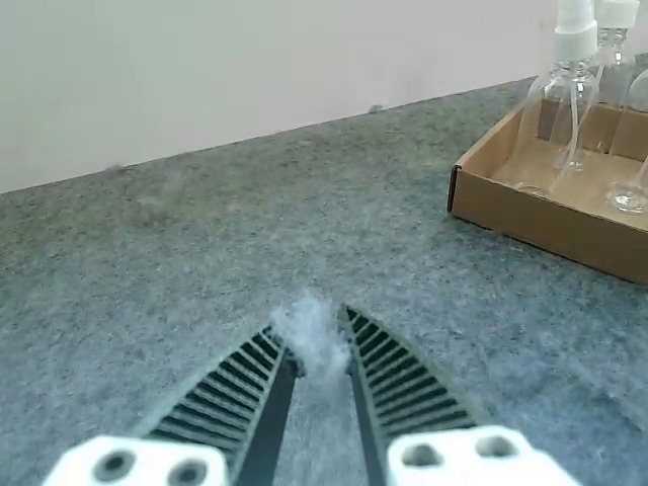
distance camera the box at (537,217)
1: 0.29 m
2: 0.45 m
3: 0.70 m
4: 0.18 m
1
Hey, which is nearer the camera, pixel (8,24) or pixel (436,397)?
1: pixel (436,397)
2: pixel (8,24)
1
Compute the depth of pixel (284,36) in camera coordinates.
1: 1.78 m
2: 0.67 m
3: 1.09 m
4: 0.41 m
4
Along the viewing direction, how far away is pixel (238,463)?
1: 0.18 m
2: 0.08 m
3: 0.84 m
4: 0.38 m
2
Which is the closer of the two, pixel (443,319) or pixel (164,129)?
1: pixel (164,129)
2: pixel (443,319)
2
